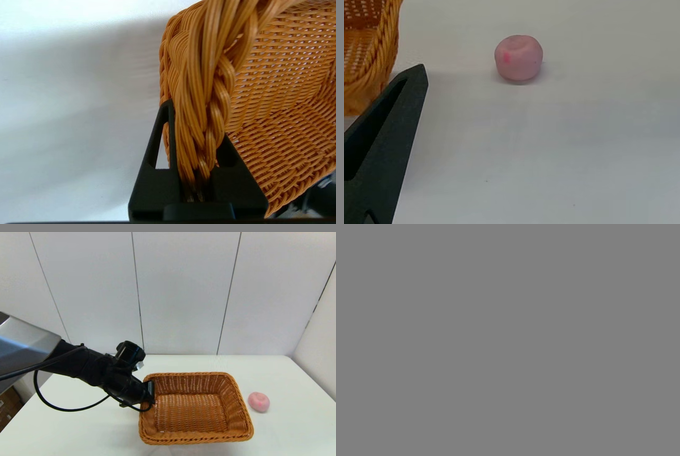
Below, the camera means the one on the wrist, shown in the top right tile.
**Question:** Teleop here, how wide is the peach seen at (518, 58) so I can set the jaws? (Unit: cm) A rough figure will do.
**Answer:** 6

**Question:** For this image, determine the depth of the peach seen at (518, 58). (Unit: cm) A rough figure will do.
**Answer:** 40

